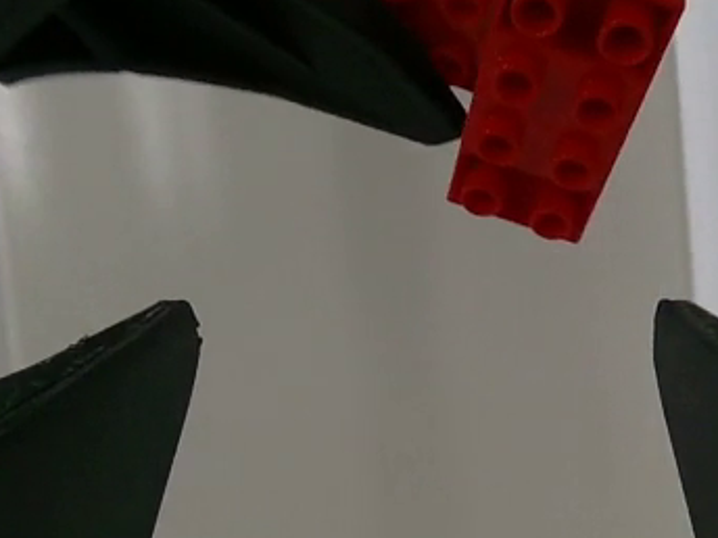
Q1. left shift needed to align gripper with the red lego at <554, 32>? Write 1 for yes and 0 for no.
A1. 0

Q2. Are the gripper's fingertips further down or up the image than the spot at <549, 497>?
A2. up

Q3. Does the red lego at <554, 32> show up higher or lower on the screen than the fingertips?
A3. higher

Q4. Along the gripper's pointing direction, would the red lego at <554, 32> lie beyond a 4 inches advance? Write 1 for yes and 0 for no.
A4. 0

